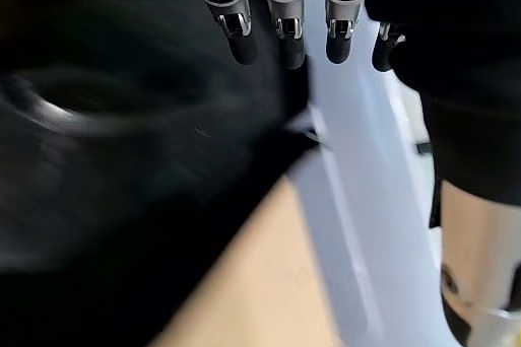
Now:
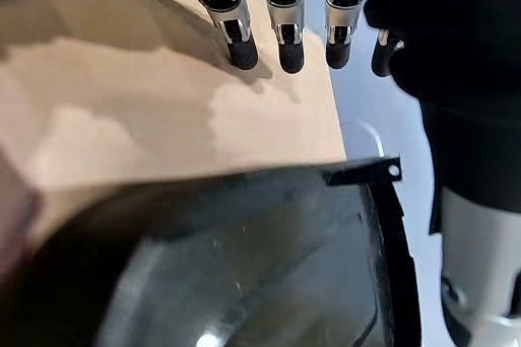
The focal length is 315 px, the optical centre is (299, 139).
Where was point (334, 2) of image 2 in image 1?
on the gripper
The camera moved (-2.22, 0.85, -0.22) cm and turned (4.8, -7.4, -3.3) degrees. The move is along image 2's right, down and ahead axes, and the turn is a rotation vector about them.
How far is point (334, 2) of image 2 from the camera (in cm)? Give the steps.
Same point in image 1: it moves with the camera, so can't triangulate
Depth by eye: about 13.4 cm
